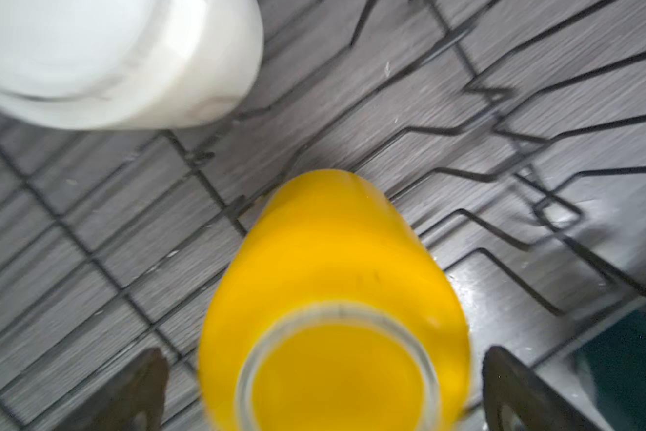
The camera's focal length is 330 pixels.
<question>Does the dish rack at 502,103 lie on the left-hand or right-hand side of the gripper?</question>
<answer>right</answer>
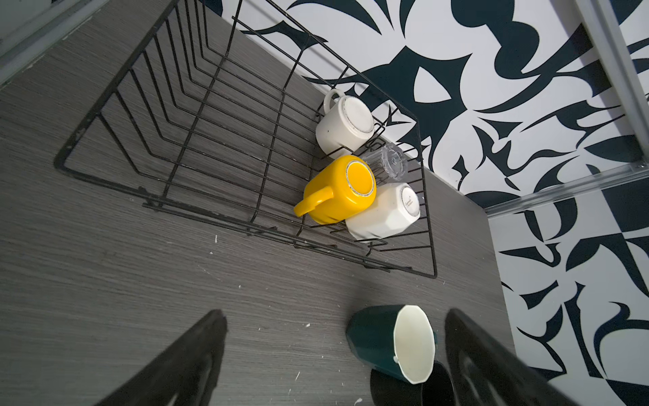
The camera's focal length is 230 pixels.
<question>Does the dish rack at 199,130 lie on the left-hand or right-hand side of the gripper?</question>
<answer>left</answer>
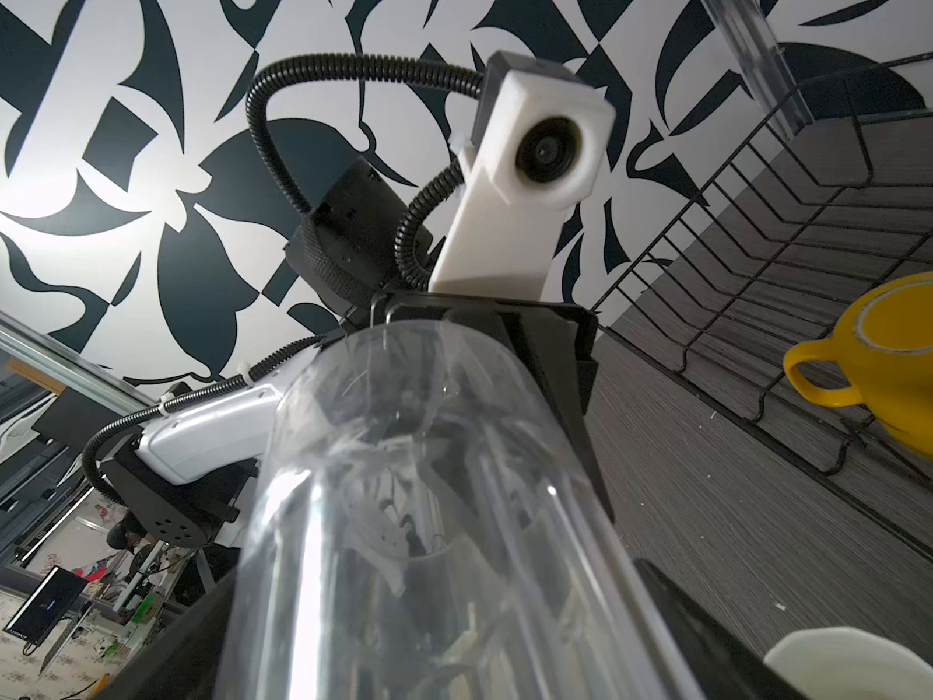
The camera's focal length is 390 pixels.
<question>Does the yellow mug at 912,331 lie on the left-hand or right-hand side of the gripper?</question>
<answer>right</answer>
